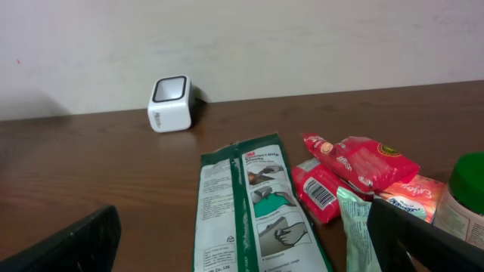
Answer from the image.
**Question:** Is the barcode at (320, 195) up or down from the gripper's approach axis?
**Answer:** In the gripper's own frame, the vertical direction toward the barcode at (320, 195) is down.

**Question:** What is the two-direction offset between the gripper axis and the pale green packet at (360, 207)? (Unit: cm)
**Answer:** Move 11.7 centimeters to the right and 9.3 centimeters down.

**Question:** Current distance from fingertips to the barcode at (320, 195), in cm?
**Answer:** approx 20.9 centimeters

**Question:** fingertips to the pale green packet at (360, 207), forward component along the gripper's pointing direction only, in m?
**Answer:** Still 0.117 meters.

